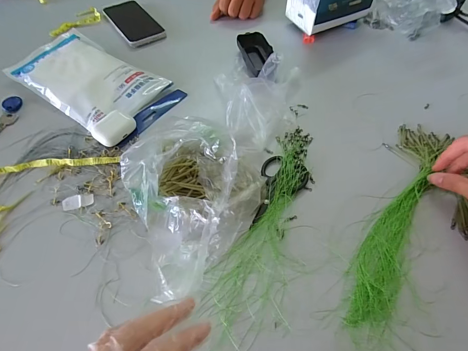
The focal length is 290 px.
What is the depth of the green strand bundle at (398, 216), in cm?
36.0
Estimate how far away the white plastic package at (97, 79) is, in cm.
48.0
